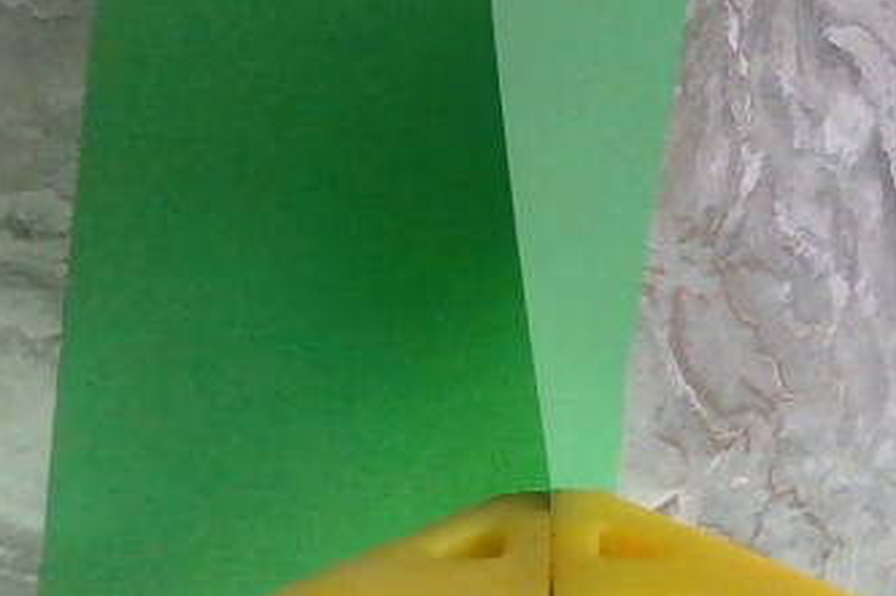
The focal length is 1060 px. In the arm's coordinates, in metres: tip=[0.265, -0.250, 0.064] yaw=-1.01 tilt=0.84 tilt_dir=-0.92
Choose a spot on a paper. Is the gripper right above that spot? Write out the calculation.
Paper: at (300, 260)
Where the gripper would land: (326, 410)
Error right in the image ~ 0.002 m
Error up in the image ~ 0.016 m
Image right, in the arm's axes = (cos(yaw), sin(yaw)) = (cos(-1.01), sin(-1.01)) = (0.532, -0.847)
Image up, in the arm's axes = (-sin(yaw), cos(yaw)) = (0.847, 0.532)
Move = error right * image right + error up * image up = 0.002 * (0.532, -0.847) + 0.016 * (0.847, 0.532) = (0.015, 0.007) m
Target = tip + move = (0.265, -0.250) + (0.015, 0.007) = (0.280, -0.243) m
Length of the move = sqrt(0.015**2 + 0.007**2) = 0.017 m
Lined up (within 0.02 m)? 0.017 < 0.02, so yes
